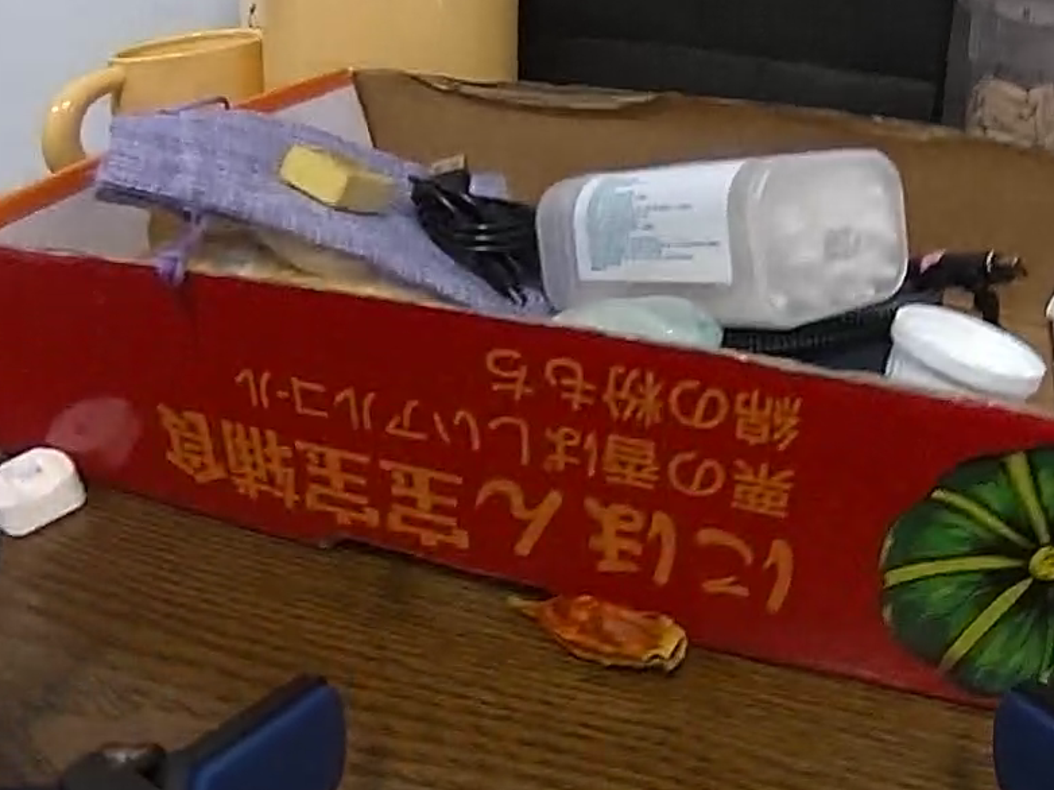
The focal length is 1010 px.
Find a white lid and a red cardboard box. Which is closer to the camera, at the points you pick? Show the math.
White lid: pixel (961, 343), depth ~ 24.2 cm
Red cardboard box: pixel (537, 450), depth ~ 19.0 cm
Compare the depths: 19.0 < 24.2
Closer to the camera: red cardboard box
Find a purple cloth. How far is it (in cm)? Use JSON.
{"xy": [254, 181], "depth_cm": 23.3}
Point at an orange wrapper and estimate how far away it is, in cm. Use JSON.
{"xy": [611, 632], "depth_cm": 19.5}
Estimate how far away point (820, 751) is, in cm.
18.4
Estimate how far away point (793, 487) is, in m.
0.18
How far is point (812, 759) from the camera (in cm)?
18.2
